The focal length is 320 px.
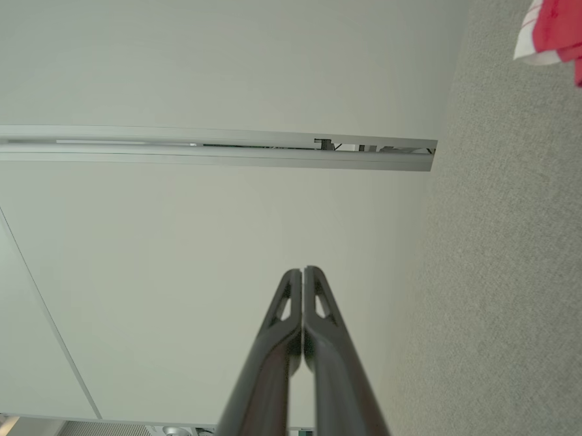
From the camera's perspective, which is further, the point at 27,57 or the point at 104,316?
the point at 104,316

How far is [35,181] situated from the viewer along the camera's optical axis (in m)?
0.74

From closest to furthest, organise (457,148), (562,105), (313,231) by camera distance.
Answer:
(562,105) < (457,148) < (313,231)

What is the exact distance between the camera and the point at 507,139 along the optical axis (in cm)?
21.9

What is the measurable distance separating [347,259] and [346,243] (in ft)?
0.14

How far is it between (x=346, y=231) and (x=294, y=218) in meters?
0.12

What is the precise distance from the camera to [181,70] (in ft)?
2.11

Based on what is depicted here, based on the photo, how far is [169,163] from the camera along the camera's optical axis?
71.3 centimetres

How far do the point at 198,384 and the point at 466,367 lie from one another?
0.92 meters

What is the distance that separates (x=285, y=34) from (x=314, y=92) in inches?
4.36

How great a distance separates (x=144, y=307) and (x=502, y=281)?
2.839 feet

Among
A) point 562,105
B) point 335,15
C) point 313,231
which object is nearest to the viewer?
point 562,105

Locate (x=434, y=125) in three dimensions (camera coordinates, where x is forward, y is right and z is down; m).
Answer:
(0.655, 0.289, -0.186)

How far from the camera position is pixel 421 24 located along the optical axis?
0.59 meters

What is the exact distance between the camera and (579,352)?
144 millimetres

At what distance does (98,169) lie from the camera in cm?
72.5

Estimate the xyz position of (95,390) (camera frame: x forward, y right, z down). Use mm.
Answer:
(985, -624, 550)

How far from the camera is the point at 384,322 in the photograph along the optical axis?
82.7 cm

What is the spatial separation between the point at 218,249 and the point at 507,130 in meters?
0.67

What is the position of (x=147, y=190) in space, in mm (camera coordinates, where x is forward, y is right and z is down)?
(737, -320, -60)

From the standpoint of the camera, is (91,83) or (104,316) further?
(104,316)

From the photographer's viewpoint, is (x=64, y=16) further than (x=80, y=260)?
No

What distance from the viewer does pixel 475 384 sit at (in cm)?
22.3
